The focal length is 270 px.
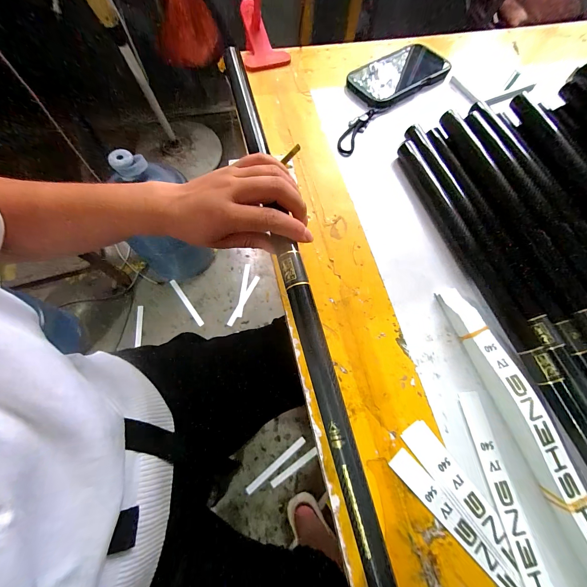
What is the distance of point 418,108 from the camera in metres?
0.421

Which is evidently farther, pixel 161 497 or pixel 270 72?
pixel 270 72

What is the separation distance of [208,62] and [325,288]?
1.357m

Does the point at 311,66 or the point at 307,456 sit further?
the point at 307,456

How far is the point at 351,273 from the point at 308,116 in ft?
0.798

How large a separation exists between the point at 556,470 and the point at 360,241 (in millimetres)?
261

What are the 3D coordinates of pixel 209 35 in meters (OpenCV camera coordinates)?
(-0.345, -1.063, 1.132)

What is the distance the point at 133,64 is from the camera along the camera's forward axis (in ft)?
3.086

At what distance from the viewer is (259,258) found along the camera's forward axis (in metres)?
1.091

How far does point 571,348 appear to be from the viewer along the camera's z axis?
0.857 ft

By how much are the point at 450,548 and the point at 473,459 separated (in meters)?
0.069

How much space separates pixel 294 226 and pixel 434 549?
11.06 inches

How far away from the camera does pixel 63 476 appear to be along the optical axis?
0.215 metres

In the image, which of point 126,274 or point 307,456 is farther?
point 126,274

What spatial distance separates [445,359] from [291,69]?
1.536 ft

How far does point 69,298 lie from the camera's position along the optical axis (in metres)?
0.981

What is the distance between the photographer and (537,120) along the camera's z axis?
1.202ft

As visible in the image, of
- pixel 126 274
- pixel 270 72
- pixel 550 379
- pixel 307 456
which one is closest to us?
pixel 550 379

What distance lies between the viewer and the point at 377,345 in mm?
272

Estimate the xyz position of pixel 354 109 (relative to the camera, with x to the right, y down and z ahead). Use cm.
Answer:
(9.0, -27.0, 40.3)

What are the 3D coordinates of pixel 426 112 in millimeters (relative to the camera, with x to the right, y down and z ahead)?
(205, -280, 426)

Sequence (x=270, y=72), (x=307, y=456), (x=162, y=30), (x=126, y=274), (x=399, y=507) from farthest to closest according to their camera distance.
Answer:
(x=162, y=30), (x=126, y=274), (x=307, y=456), (x=270, y=72), (x=399, y=507)

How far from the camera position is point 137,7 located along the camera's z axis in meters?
1.090
